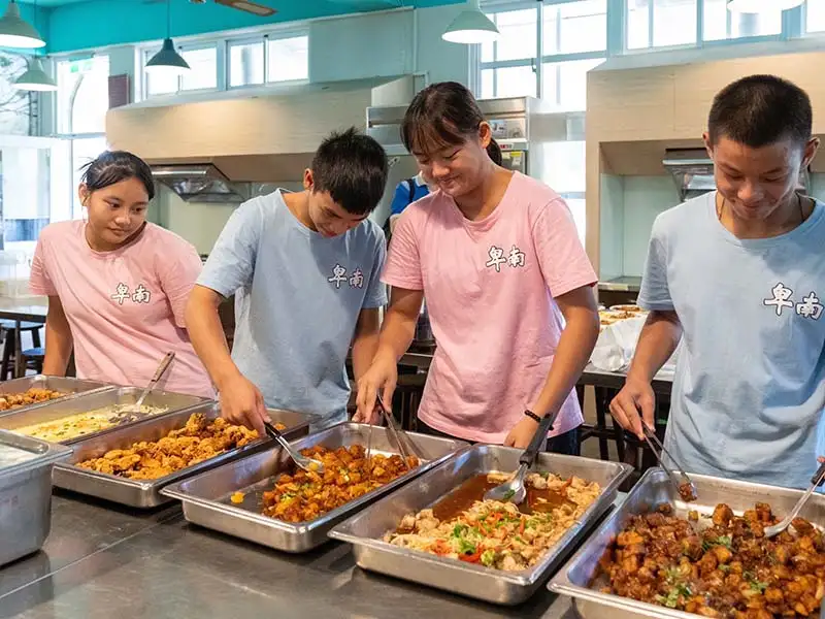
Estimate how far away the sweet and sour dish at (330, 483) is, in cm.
160.2
